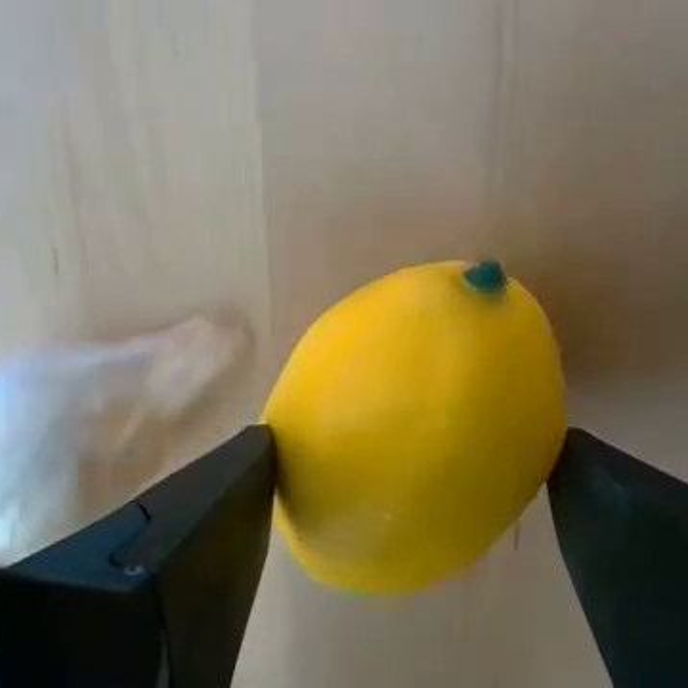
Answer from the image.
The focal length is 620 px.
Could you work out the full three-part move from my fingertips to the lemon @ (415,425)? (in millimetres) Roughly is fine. It needs 2mm to the left, 14mm up and 15mm back.
